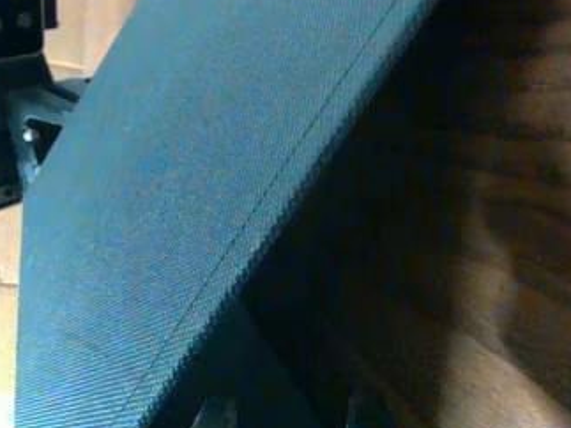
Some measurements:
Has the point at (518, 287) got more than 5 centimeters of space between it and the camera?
yes

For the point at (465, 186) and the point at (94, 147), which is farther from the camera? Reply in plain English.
Seen from the camera, of the point at (465, 186) and the point at (94, 147) the further one is the point at (94, 147).

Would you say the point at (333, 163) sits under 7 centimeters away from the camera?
no

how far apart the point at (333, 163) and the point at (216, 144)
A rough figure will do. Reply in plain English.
The point at (333, 163) and the point at (216, 144) are 6 centimeters apart.

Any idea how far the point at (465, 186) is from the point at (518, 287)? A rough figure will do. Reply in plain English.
The distance separating the point at (465, 186) and the point at (518, 287) is roughly 2 centimeters.

